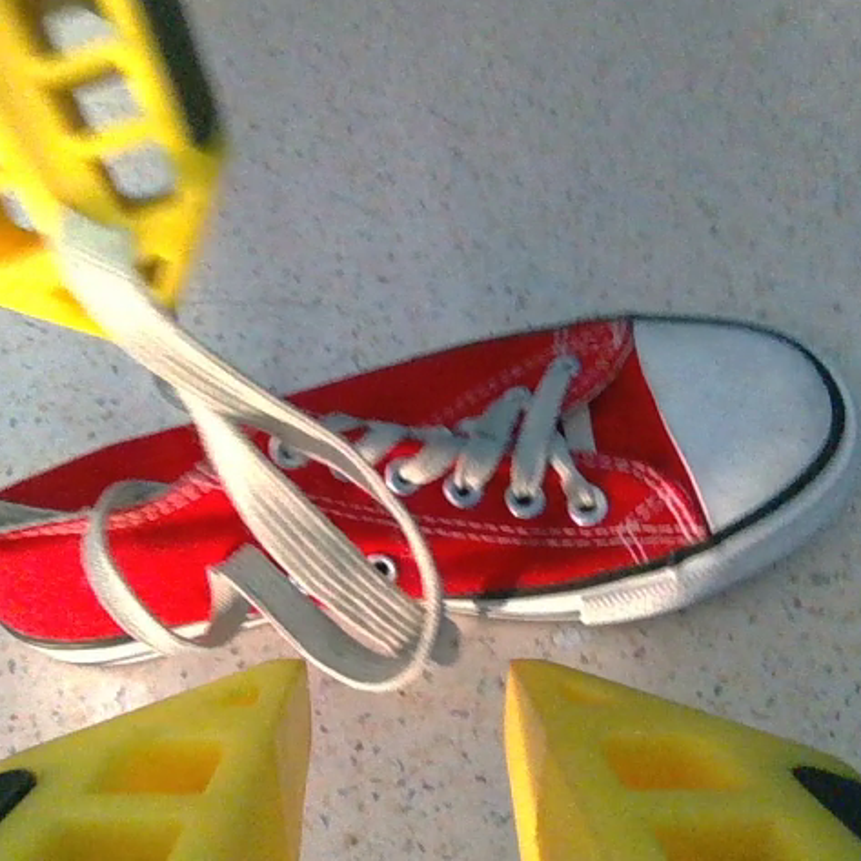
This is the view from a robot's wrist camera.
- Which direction, right or left, would a camera pan that heads toward the red shoe?
- Right
- If the white toe cap at (747, 401) and the red shoe swapped places, on which side of the white toe cap at (747, 401) would the red shoe then be in the image, left or right?
- Right
- Would the white toe cap at (747, 401) be cut away before the middle if you cropped the photo bit by bit from its left side?
- No
